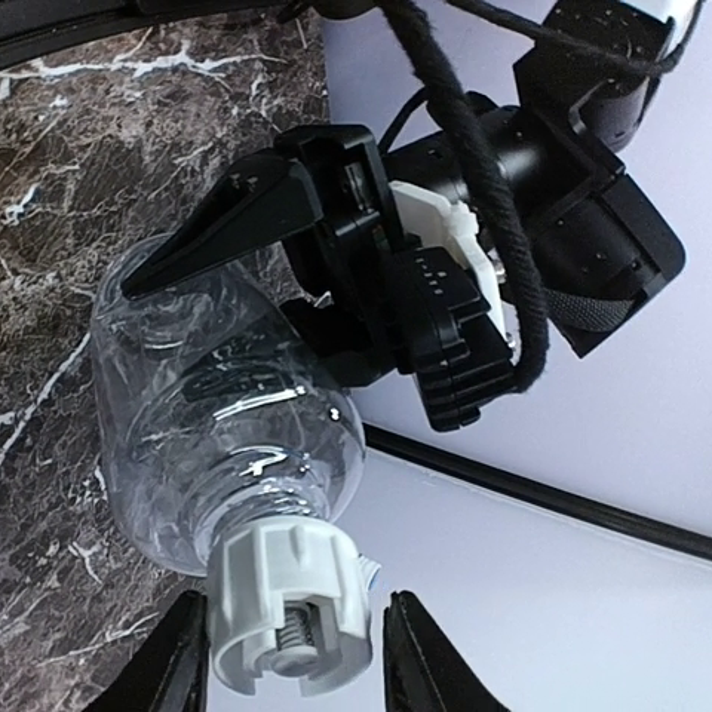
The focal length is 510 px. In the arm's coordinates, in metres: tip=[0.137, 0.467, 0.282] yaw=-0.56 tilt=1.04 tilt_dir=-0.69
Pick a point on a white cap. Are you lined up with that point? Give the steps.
White cap: pixel (284, 595)
Where the gripper would land, going straight down: (298, 614)
Offset right in the picture ≈ -0.005 m
Offset up in the picture ≈ 0.013 m
Picture right, in the arm's axes = (cos(yaw), sin(yaw)) = (cos(-0.56), sin(-0.56)) = (0.847, -0.531)
Picture up, in the arm's axes = (-sin(yaw), cos(yaw)) = (0.531, 0.847)
Move = offset right * picture right + offset up * picture up = -0.005 * (0.847, -0.531) + 0.013 * (0.531, 0.847) = (0.003, 0.014) m
Goal = tip + move = (0.137, 0.467) + (0.003, 0.014) = (0.140, 0.481) m
Length of the move = sqrt(0.003^2 + 0.014^2) = 0.014 m
Lined up (within 0.02 m)? 0.014 < 0.02, so yes
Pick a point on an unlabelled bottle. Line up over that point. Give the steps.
Unlabelled bottle: pixel (215, 417)
Where the gripper would land, going straight down: (298, 614)
Offset right in the picture ≈ 0.033 m, ignoring height (the point only appears left of the landing spot because of the viewpoint)
Offset up in the picture ≈ 0.011 m
Picture right, in the arm's axes = (cos(yaw), sin(yaw)) = (cos(-0.56), sin(-0.56)) = (0.847, -0.531)
Picture up, in the arm's axes = (-sin(yaw), cos(yaw)) = (0.531, 0.847)
Move = offset right * picture right + offset up * picture up = 0.033 * (0.847, -0.531) + 0.011 * (0.531, 0.847) = (0.034, -0.008) m
Goal = tip + move = (0.137, 0.467) + (0.034, -0.008) = (0.171, 0.459) m
Length of the move = sqrt(0.034^2 + (-0.008)^2) = 0.035 m
Lined up before the move (within 0.02 m)? 0.035 >= 0.02, so no
